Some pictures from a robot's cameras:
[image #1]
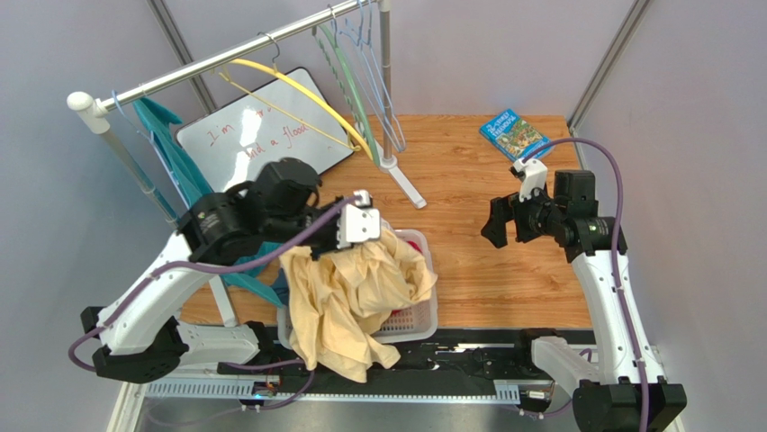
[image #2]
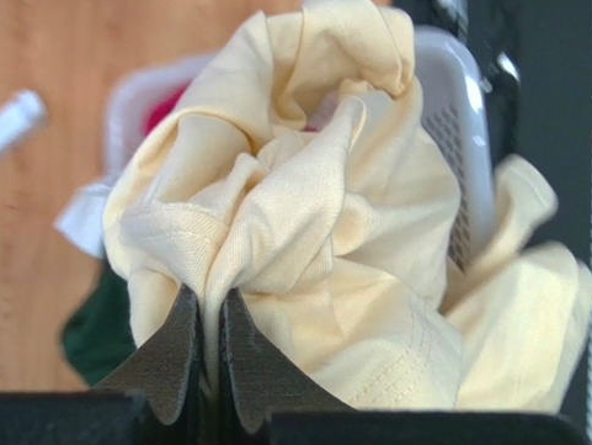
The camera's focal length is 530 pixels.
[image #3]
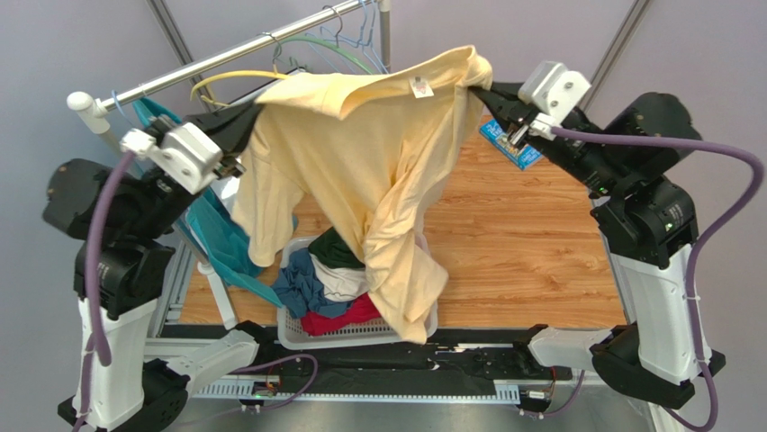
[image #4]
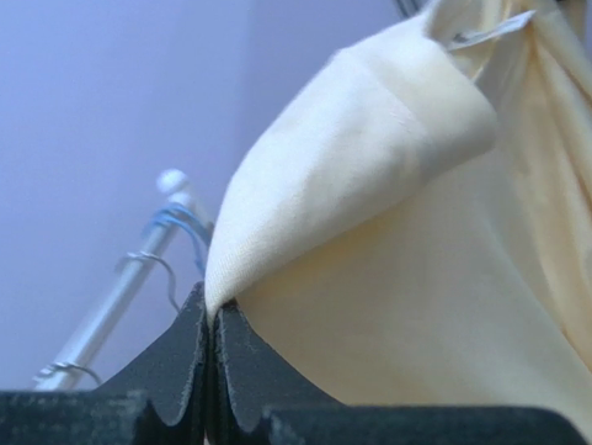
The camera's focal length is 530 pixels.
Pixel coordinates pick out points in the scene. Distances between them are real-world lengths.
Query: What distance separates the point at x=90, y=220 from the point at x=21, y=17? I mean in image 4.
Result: 27.8 centimeters
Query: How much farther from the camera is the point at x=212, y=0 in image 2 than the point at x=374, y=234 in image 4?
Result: 30.9 centimeters
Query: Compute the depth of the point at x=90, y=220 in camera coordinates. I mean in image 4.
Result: 69.8 centimeters
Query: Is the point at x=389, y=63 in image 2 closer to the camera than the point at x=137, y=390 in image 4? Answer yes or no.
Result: no
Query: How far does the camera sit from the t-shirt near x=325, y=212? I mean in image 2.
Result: 14.4 centimeters
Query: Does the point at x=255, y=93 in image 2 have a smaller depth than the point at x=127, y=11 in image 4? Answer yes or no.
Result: yes
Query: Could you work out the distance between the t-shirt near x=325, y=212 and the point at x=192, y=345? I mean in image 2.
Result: 5.9 centimeters
